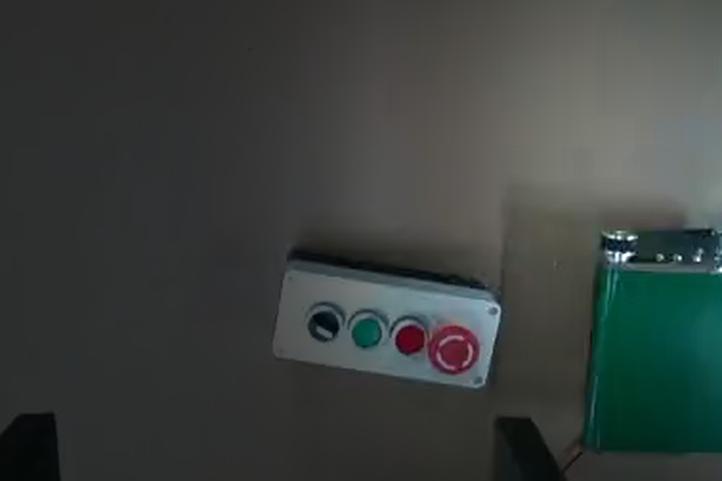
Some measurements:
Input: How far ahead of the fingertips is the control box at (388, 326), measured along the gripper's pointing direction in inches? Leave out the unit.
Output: 15.8
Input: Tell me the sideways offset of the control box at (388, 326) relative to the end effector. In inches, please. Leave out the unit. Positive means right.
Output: 2.1
